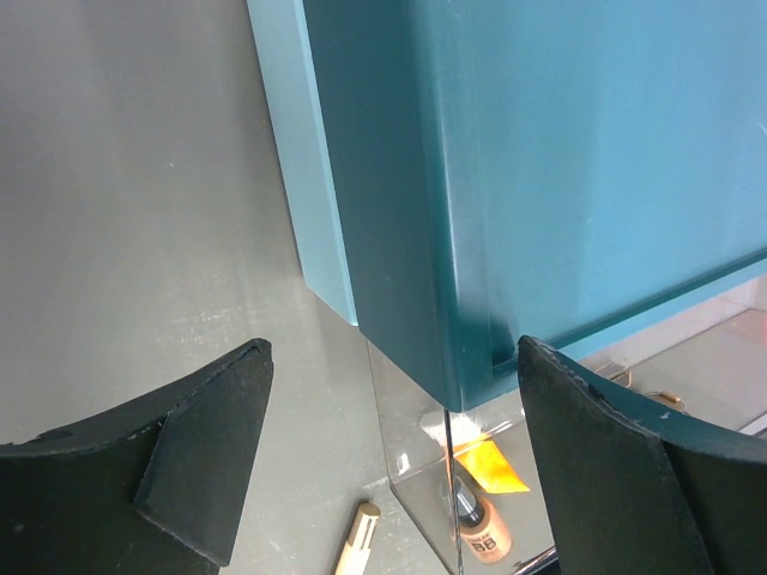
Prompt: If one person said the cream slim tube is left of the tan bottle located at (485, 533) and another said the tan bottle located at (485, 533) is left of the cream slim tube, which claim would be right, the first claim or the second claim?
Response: The first claim.

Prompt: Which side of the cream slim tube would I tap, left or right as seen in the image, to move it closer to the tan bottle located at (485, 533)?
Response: Left.

